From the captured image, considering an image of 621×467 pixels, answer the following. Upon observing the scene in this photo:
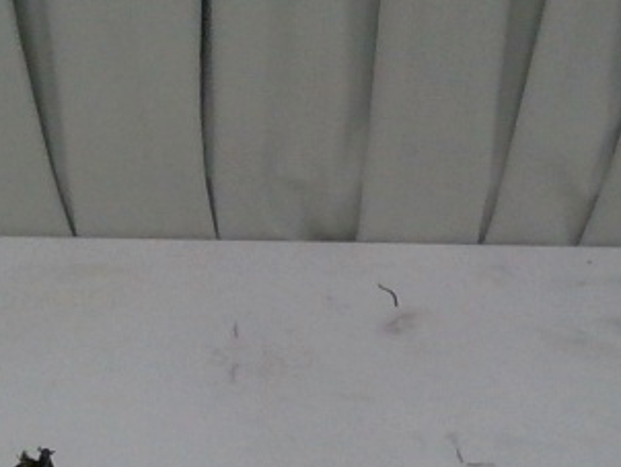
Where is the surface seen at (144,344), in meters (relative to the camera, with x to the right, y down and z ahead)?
(-0.115, 0.078, 0.566)

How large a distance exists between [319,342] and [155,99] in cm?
22.3

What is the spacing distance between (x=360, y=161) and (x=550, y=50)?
0.542 ft

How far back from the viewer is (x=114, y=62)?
61.0 cm

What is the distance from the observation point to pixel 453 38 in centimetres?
59.4

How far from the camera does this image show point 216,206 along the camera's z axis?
68.8 centimetres

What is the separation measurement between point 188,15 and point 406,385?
300 mm

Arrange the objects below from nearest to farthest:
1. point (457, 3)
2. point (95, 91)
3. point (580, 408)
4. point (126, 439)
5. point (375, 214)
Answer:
point (126, 439) < point (580, 408) < point (457, 3) < point (95, 91) < point (375, 214)

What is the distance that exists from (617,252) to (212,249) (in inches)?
13.61

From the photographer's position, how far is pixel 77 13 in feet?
1.938

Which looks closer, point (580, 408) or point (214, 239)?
point (580, 408)

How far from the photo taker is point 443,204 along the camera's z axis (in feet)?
2.239

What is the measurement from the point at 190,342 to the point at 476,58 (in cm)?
28.9

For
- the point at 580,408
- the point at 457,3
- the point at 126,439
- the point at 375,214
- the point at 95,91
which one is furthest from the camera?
the point at 375,214

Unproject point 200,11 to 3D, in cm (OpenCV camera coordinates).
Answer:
(-7.8, -15.6, 59.3)

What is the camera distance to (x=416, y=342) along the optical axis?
57.7 cm

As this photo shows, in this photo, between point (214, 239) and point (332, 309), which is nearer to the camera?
point (332, 309)

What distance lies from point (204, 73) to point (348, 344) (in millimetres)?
232

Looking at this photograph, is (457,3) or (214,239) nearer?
(457,3)

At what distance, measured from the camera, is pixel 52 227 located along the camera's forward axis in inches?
27.39

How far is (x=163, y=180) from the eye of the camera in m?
0.669

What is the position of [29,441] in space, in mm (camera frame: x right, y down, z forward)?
(-166, 123, 475)

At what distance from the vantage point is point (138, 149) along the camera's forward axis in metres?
0.651
